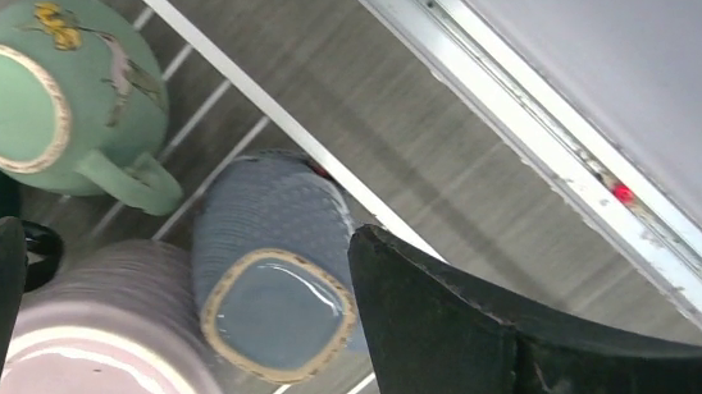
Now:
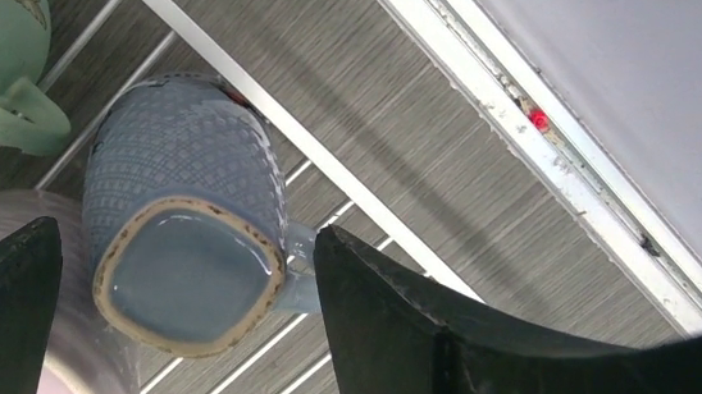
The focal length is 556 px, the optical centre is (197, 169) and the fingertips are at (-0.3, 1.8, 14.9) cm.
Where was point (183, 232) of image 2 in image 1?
[275, 278]
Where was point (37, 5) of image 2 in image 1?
[159, 96]
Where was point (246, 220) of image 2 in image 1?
[325, 269]
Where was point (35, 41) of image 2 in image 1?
[156, 123]
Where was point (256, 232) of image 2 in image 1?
[332, 279]
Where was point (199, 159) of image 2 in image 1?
[288, 220]
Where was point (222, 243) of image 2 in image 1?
[305, 288]
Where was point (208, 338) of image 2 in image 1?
[292, 366]
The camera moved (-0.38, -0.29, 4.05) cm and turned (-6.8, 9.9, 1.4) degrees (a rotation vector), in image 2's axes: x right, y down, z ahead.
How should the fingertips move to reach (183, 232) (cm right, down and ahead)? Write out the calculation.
In image 1: (275, 278)
Lens distortion: small
With the camera's turn undone = (275, 278) rotated by (6.8, -9.9, -1.4) degrees = (180, 209)
Disparity in y = 209 - 232 = -23 px
Pixels from centre = 209 - 169 = 40 px
Depth = (focal length × move down - pixels from centre × move ahead) / disparity = (556 × (-0.29) - 40 × 4.05) / (-23) = (-161.24 - 162) / (-23) = -323.24 / (-23) = 14.1 cm
Right of the camera = (x - centre x) × depth / focal length = (183 - 197) × 14.1 / 556 = -0.4 cm
Down from the camera = (y - centre y) × depth / focal length = (232 - 169) × 14.1 / 556 = 1.6 cm
Offset = (right, down, depth) - fingertips = (-0.4, 1.6, 14.1) - (-0.3, 1.8, 14.9) = (-0.1, -0.2, -0.8) cm
Between the fingers? yes
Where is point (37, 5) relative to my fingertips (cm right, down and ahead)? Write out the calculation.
In image 1: (159, 96)
Lens distortion: small
With the camera's turn undone = (159, 96) rotated by (6.8, -9.9, -1.4) degrees = (55, 26)
Disparity in y = 26 - 5 = 21 px
Pixels from centre = 26 - 169 = -143 px
Depth = (focal length × move down - pixels from centre × move ahead) / disparity = (556 × (-0.29) - (-143) × 4.05) / 21 = (-161.24 - (-579.15)) / 21 = 417.91 / 21 = 19.9 cm
Right of the camera = (x - centre x) × depth / focal length = (37 - 197) × 19.9 / 556 = -5.7 cm
Down from the camera = (y - centre y) × depth / focal length = (5 - 169) × 19.9 / 556 = -5.9 cm
Offset = (right, down, depth) - fingertips = (-5.7, -5.9, 19.9) - (-0.3, 1.8, 14.9) = (-5.4, -7.7, 5.0) cm
Between the fingers? no
